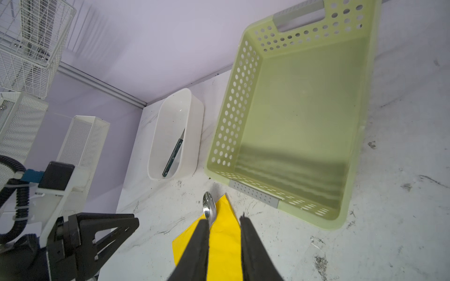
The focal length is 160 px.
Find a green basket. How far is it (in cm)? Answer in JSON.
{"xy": [289, 135], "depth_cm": 28.9}
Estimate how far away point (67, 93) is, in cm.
61.9
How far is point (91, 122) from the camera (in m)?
0.603
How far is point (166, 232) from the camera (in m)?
0.434
